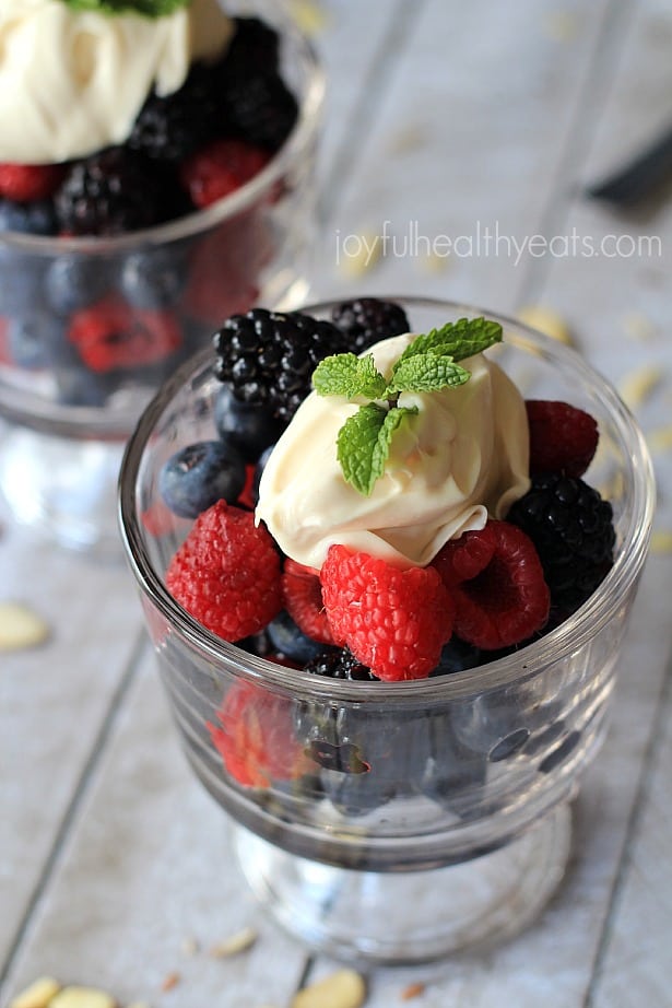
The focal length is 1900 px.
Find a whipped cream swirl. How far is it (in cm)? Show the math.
Pixel: (415, 476)
Edges: (258, 519), (527, 425)
Size in pixels = √((527 - 258)² + (519 - 425)²) = 285 px
Physical size ≈ 4.9 cm
Distance from the camera = focal length · physical size / size in pixels = 1900 · 4.9 / 285 = 32.7 cm
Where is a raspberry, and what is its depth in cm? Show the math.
Pixel: (227, 573)
Edges: (213, 504), (240, 637)
Size in pixels = √((240 - 213)² + (637 - 504)²) = 136 px
Physical size ≈ 2.3 cm
Distance from the camera = focal length · physical size / size in pixels = 1900 · 2.3 / 136 = 32.1 cm
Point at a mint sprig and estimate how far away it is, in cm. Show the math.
Pixel: (404, 377)
Edges: (337, 445), (483, 318)
Size in pixels = √((483 - 337)² + (445 - 318)²) = 194 px
Physical size ≈ 3.3 cm
Distance from the camera = focal length · physical size / size in pixels = 1900 · 3.3 / 194 = 32.3 cm
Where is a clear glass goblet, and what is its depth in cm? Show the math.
Pixel: (399, 756)
Edges: (372, 958), (443, 307)
Size in pixels = √((443 - 372)² + (958 - 307)²) = 655 px
Physical size ≈ 11.9 cm
Distance from the camera = focal length · physical size / size in pixels = 1900 · 11.9 / 655 = 34.5 cm
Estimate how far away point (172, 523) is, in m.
0.35
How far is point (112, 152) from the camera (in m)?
0.42
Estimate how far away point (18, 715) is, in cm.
43.1
